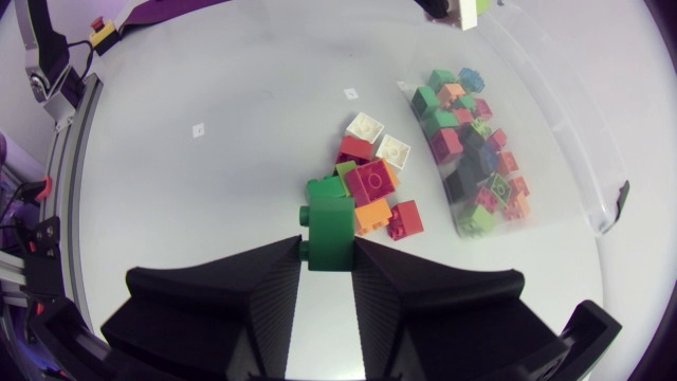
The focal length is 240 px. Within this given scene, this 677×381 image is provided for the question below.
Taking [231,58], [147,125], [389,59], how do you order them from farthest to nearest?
[389,59], [231,58], [147,125]

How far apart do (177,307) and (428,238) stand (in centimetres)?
24.5

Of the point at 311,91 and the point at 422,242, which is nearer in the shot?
the point at 422,242

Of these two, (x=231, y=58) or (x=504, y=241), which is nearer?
(x=504, y=241)

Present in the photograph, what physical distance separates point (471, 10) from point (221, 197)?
0.26 metres

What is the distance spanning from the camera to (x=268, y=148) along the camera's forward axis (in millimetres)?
257

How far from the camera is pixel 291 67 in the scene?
0.31m

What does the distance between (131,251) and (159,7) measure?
0.49 metres

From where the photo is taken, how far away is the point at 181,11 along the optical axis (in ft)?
1.21

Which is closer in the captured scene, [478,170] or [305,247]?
[305,247]

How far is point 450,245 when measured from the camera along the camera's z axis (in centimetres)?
23.4

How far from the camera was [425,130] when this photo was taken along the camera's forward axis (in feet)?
0.91

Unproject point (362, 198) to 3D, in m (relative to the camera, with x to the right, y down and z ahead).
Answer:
(0.027, 0.016, 0.194)

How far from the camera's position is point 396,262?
64 mm

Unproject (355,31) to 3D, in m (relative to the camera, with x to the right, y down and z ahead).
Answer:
(0.048, -0.261, 0.369)

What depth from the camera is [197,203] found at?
223 millimetres

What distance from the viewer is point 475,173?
19.5cm

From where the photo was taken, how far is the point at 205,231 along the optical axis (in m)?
0.21

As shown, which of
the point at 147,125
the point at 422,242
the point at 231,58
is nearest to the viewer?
the point at 422,242

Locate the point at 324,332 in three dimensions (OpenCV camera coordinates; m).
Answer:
(-0.004, 0.142, 0.189)

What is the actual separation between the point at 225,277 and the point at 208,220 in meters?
0.20

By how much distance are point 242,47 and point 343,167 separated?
0.884 ft

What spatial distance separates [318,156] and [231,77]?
0.17 m
